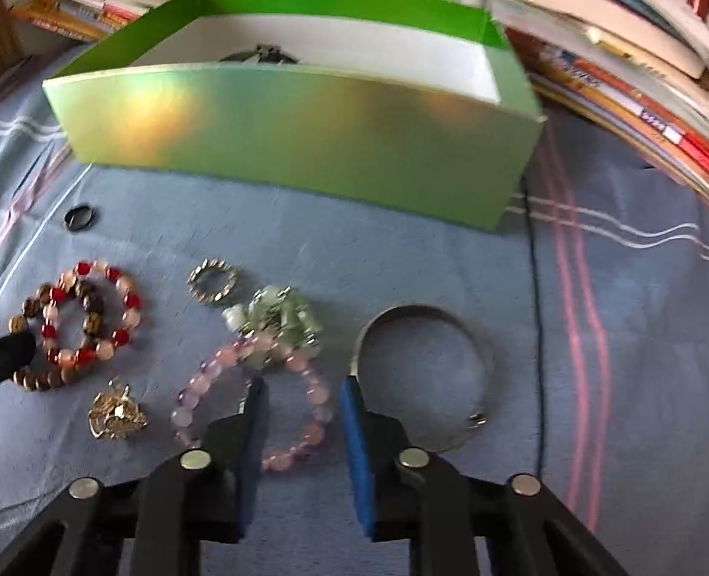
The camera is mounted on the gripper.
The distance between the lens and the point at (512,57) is 174 mm.
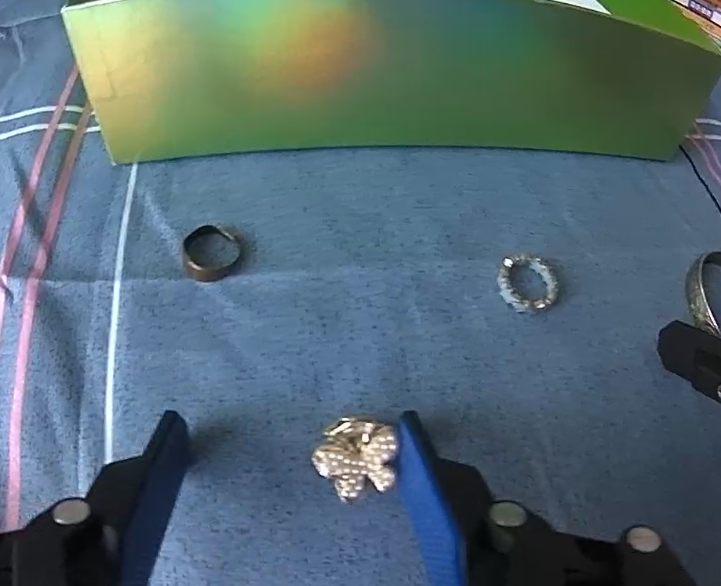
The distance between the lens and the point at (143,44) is 127 mm.
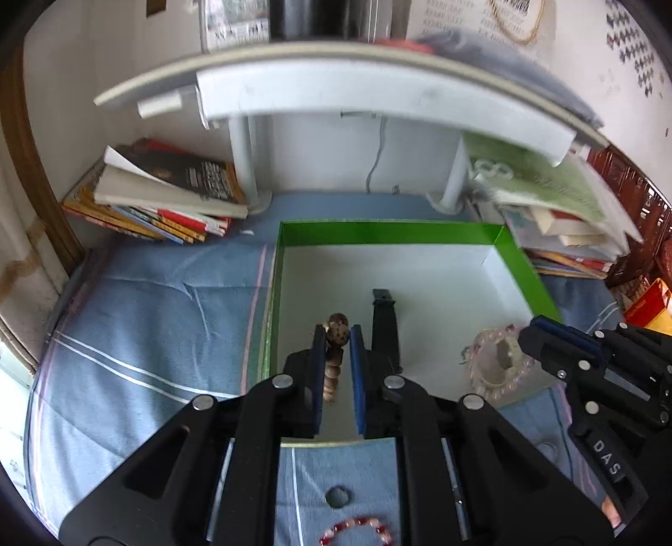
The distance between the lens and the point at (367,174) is 450 mm.
